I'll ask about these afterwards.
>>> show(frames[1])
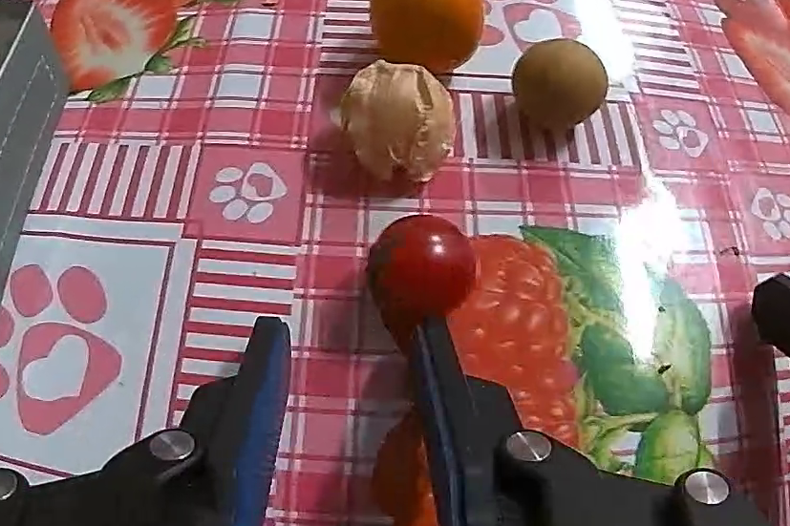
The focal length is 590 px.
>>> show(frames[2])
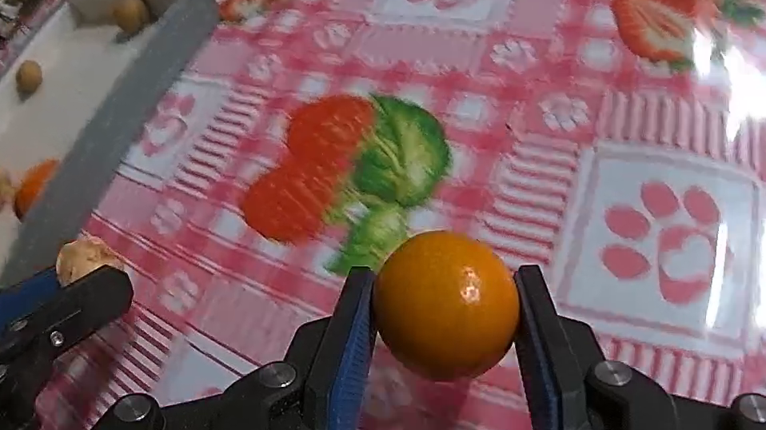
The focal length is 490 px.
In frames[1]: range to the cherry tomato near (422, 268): 12 cm.
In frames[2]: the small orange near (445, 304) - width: 3 cm.
